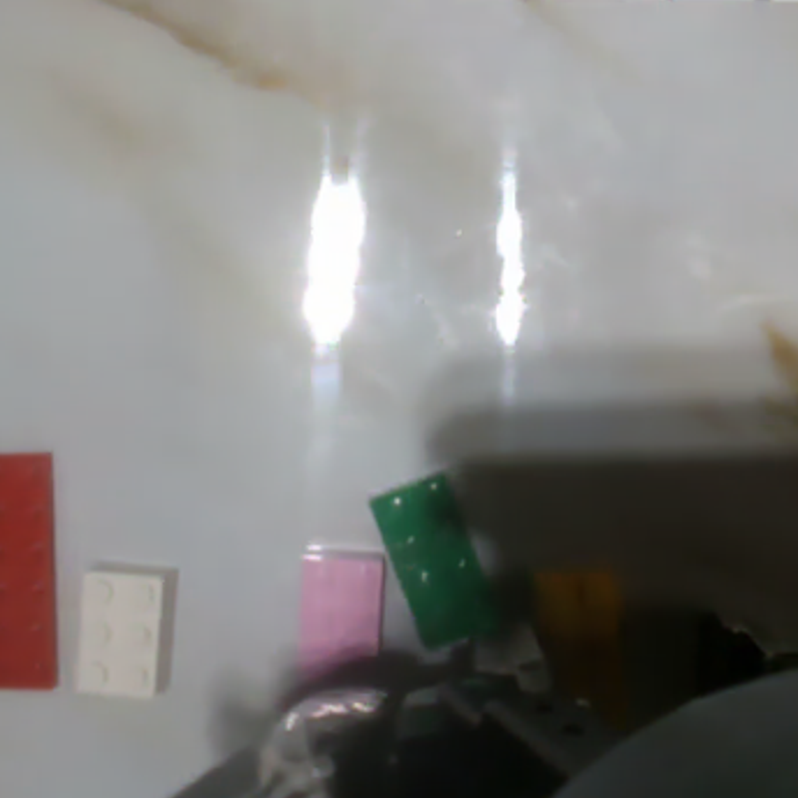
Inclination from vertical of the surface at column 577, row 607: 90°
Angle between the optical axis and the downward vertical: 5°
